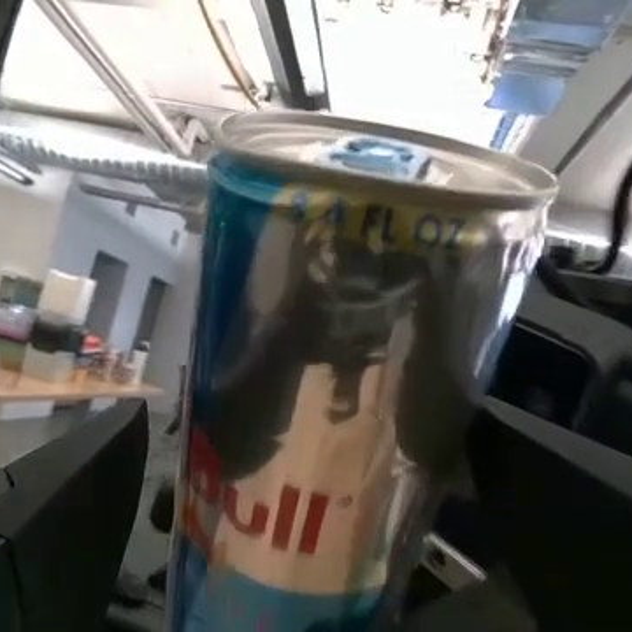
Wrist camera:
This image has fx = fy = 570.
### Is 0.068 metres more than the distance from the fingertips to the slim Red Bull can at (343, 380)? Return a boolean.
True

